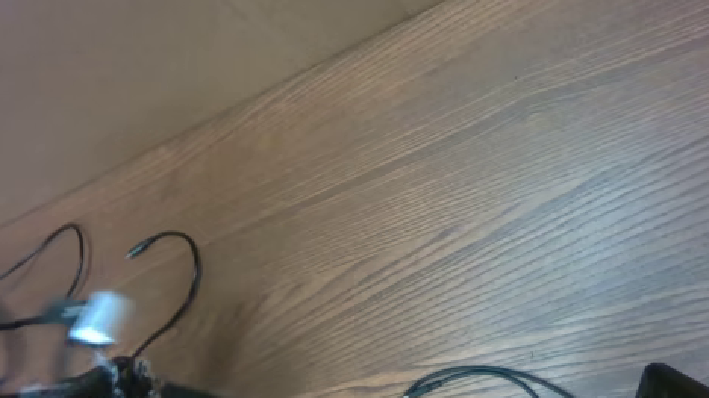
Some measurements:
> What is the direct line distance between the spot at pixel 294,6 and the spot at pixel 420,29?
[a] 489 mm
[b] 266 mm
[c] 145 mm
[c] 145 mm
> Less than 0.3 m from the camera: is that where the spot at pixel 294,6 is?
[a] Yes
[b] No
[b] No
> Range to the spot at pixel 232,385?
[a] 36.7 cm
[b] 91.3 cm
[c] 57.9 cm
[c] 57.9 cm
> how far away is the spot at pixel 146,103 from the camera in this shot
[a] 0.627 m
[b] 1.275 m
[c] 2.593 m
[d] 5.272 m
[a] 0.627 m
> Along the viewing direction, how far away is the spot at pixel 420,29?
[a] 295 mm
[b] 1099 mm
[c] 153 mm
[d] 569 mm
[d] 569 mm
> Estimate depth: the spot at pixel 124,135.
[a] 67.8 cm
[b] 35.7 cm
[a] 67.8 cm
